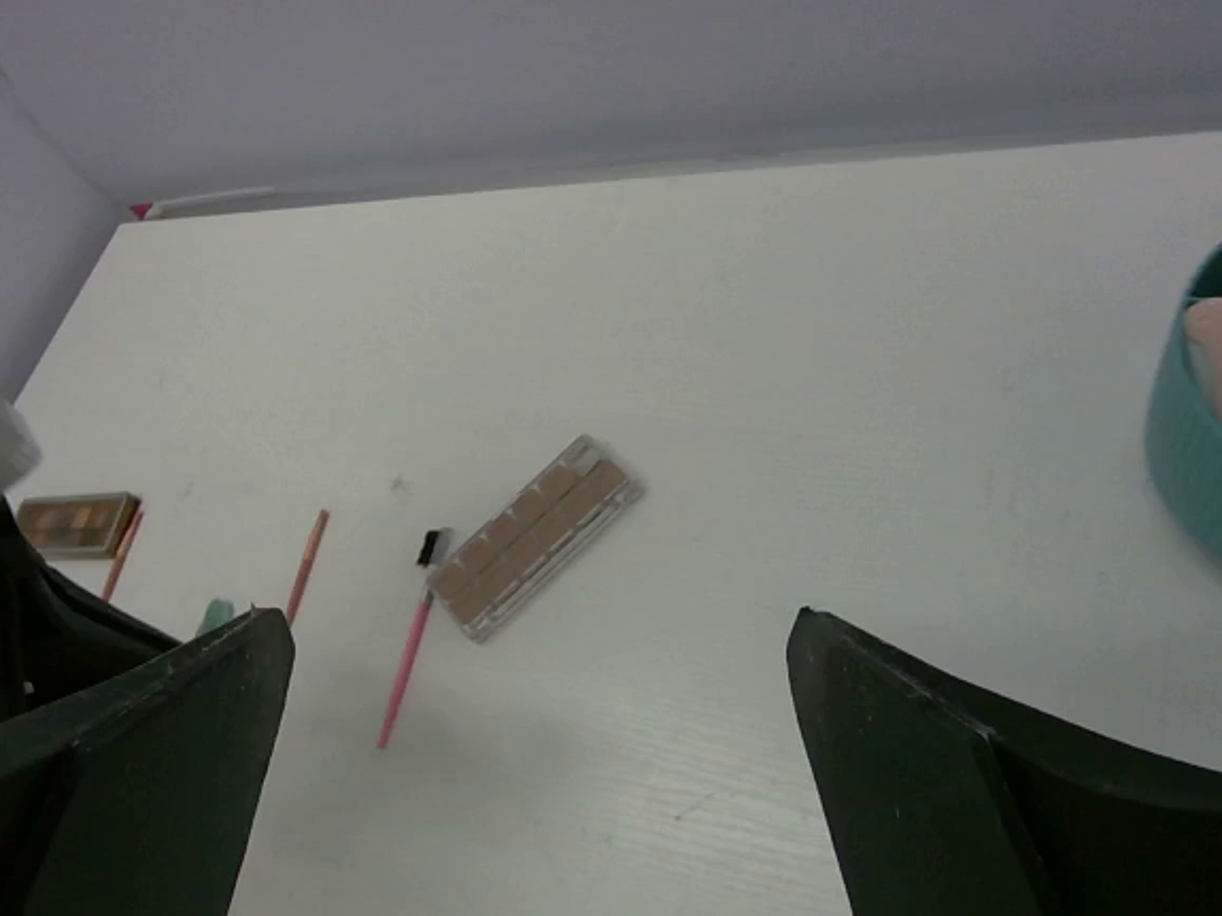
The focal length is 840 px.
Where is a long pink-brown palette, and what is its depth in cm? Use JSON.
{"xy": [581, 489], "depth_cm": 47.4}
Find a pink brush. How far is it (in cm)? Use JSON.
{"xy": [436, 543], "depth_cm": 50.8}
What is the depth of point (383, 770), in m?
0.46
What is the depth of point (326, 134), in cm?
69.7
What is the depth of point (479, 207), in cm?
64.1
